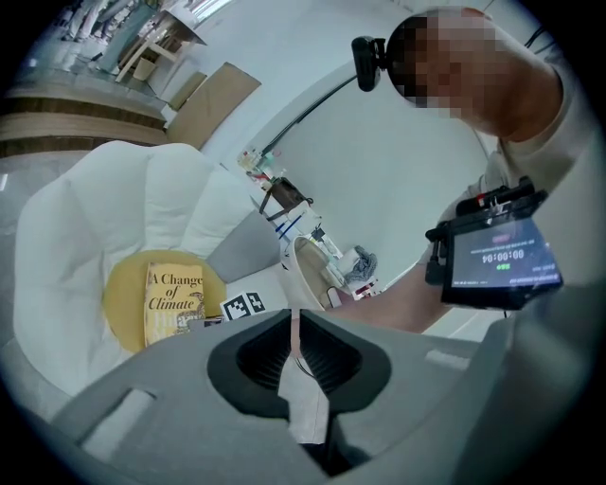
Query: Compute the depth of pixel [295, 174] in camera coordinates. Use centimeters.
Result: It's about 121.9cm away.
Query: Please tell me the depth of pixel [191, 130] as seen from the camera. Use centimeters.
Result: Depth: 95.5cm.
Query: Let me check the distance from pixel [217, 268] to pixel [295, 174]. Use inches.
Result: Around 40.8in.
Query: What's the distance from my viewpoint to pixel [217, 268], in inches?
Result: It's about 20.4in away.
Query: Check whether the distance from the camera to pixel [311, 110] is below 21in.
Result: no
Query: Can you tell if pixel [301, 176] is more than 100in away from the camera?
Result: no
